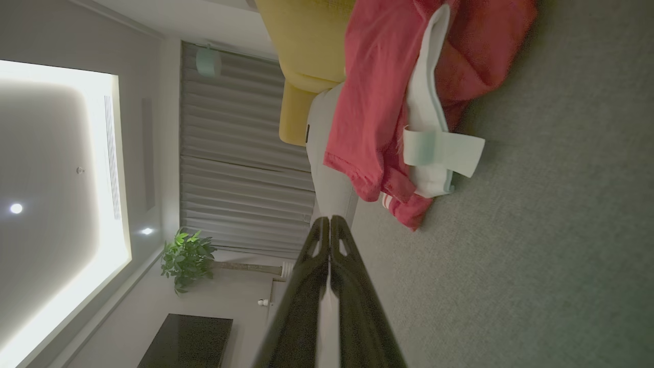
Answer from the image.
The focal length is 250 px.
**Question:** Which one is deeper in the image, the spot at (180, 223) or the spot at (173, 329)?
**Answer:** spot at (180, 223)

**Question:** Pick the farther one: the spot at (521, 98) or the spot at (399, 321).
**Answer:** spot at (399, 321)

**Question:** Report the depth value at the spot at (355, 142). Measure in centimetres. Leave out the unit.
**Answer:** 23.7

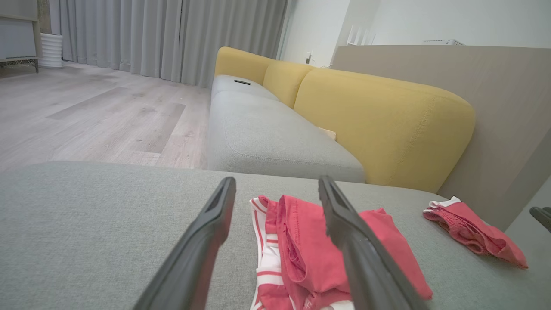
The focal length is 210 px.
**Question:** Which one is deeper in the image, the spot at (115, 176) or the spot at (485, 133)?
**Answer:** spot at (485, 133)

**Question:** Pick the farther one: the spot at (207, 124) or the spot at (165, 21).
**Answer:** spot at (165, 21)

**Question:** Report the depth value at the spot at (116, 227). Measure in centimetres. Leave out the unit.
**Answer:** 24.6

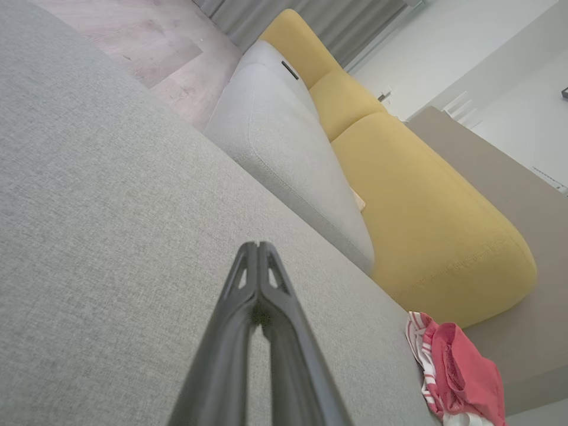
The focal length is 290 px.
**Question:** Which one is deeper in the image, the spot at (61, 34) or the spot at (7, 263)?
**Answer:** spot at (61, 34)

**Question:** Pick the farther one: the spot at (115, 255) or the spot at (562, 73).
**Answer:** spot at (562, 73)

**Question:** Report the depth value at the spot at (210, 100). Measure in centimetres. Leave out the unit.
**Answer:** 161.6

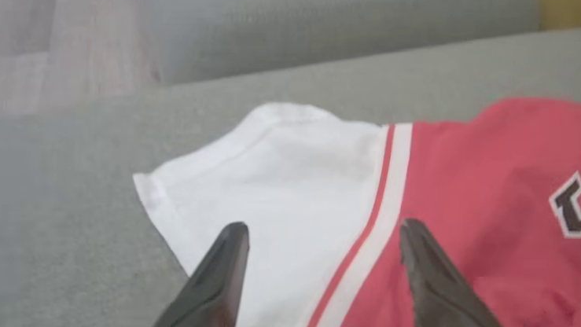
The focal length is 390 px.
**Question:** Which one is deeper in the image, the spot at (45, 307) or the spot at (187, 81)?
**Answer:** spot at (187, 81)

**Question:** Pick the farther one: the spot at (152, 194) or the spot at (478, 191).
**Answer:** spot at (152, 194)

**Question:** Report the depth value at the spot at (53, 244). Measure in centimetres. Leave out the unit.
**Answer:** 18.0

